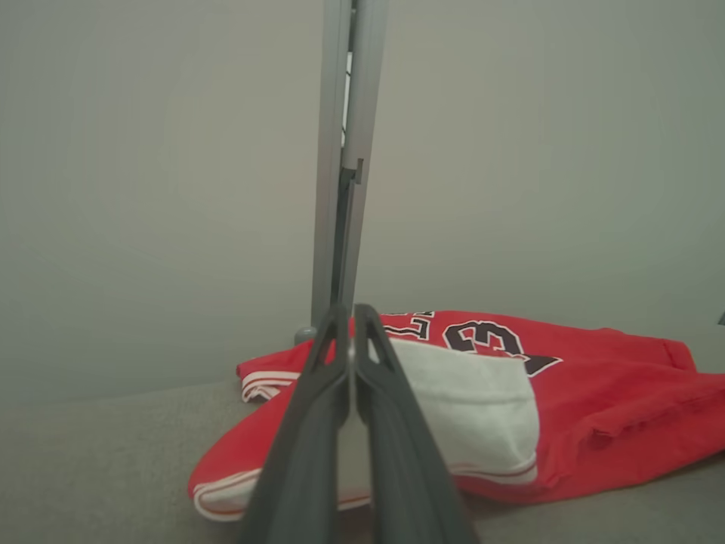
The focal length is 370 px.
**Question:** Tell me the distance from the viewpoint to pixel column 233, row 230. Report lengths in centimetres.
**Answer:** 50.0 centimetres

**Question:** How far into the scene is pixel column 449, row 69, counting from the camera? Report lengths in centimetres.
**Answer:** 50.1 centimetres

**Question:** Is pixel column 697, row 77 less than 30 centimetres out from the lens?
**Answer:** no

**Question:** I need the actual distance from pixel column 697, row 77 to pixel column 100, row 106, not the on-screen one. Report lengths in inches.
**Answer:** 34.3 inches

